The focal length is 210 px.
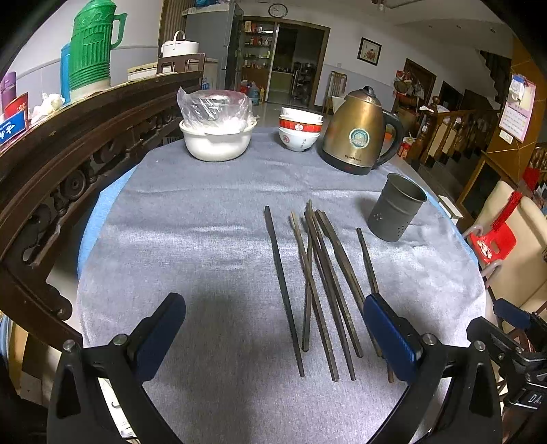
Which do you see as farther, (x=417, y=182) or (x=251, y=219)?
(x=417, y=182)

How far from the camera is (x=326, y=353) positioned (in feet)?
0.642

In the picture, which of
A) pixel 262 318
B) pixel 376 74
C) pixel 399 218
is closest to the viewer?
pixel 262 318

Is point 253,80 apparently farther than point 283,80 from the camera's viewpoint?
No

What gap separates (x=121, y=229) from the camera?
10.47 inches

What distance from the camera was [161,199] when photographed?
1.087 ft

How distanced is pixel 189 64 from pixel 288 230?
1521 mm

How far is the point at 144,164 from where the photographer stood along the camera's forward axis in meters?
0.402

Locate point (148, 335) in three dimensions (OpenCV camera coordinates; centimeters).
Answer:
(-4.9, 4.0, 6.6)

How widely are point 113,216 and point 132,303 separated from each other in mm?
175

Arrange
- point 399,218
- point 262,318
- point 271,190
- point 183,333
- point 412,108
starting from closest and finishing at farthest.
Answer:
point 183,333 → point 262,318 → point 399,218 → point 271,190 → point 412,108

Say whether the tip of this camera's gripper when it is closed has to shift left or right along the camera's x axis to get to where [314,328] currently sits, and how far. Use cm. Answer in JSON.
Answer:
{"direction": "right", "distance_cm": 4.7}

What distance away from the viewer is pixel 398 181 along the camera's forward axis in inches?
12.69

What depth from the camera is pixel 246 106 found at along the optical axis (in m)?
0.388

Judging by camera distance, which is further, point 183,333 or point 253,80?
point 253,80

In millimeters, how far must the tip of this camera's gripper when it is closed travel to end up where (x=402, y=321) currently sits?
81

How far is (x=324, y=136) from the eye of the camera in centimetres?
50.8

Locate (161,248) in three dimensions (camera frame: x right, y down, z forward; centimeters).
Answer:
(-15.2, 2.0, 26.0)

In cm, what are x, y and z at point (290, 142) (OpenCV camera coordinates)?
(4.7, -24.2, 51.3)

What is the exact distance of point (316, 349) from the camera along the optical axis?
0.652 ft

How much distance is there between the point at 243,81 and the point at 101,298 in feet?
14.184

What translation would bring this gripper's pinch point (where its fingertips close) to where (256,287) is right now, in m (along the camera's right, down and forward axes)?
(-0.019, 0.028, 0.114)

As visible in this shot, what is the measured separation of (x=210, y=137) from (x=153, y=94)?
0.278m

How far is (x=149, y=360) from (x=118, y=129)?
1.608ft

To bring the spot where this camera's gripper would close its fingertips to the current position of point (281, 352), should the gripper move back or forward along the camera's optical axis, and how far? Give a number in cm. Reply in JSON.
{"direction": "forward", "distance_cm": 6.3}

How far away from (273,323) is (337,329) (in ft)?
0.246

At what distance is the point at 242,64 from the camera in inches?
115.21
